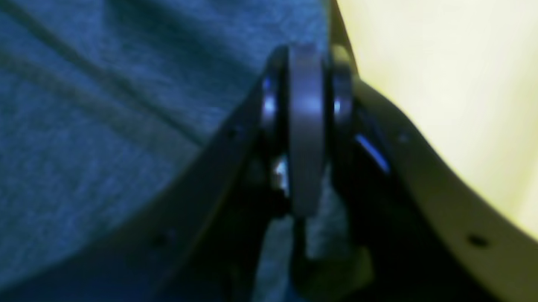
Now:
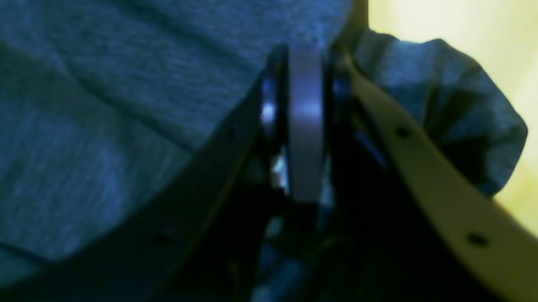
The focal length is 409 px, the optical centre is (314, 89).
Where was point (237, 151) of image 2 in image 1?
on the gripper
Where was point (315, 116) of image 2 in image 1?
moved
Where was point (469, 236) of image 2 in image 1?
on the gripper
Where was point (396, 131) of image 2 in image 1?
on the gripper
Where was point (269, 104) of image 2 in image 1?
on the gripper
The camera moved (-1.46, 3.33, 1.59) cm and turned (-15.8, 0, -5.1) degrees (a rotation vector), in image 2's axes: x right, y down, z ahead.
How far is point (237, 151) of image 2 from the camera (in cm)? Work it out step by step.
Match in image 1: it moves with the camera, so can't triangulate
Estimated depth ≈ 7.9 cm
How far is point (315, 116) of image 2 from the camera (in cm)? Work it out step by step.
Match in image 1: it moved, so can't triangulate
Estimated depth ≈ 9.4 cm
